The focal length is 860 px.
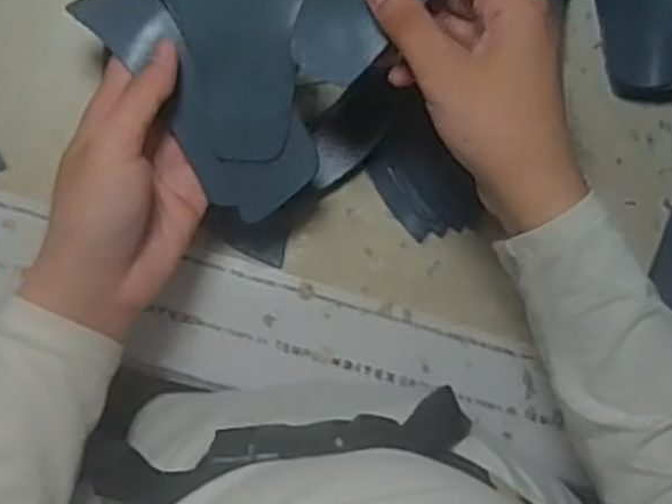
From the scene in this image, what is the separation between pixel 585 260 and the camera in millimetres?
324

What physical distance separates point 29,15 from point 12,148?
2.80 inches

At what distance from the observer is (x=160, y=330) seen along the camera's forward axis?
45.6cm

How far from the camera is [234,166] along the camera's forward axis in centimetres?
39.8

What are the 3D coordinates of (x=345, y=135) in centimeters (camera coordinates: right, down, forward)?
(0.5, -6.1, 45.0)

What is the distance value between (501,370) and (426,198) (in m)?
0.10

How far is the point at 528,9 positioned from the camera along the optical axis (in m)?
0.33

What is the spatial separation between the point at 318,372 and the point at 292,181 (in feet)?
0.36

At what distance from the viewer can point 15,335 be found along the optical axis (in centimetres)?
35.0

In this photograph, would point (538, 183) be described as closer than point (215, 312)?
Yes

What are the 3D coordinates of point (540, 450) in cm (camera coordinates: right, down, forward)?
(11.0, 10.7, 46.0)

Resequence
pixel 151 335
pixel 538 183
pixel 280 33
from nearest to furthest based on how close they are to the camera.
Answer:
pixel 538 183 < pixel 280 33 < pixel 151 335

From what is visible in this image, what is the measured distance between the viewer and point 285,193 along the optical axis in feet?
1.34

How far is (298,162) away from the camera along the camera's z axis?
0.41 meters

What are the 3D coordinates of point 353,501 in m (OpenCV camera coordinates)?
(0.006, 0.082, 0.286)

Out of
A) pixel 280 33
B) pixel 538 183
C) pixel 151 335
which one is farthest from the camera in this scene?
pixel 151 335

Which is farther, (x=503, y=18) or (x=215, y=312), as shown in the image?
(x=215, y=312)

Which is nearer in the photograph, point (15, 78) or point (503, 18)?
point (503, 18)

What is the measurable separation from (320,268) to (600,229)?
181mm

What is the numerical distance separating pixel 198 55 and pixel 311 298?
147mm

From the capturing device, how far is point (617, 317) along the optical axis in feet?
1.06

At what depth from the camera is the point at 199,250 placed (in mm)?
462
